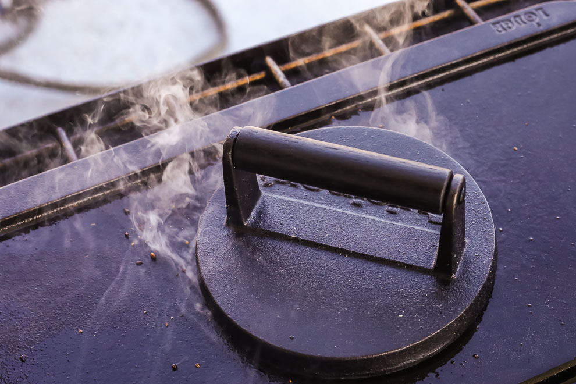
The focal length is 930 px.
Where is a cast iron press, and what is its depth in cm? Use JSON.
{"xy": [345, 249], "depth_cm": 51.9}
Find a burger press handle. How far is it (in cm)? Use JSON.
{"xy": [346, 181], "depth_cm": 47.7}
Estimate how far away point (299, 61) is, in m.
0.688
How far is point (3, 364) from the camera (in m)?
0.502
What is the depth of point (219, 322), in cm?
50.8
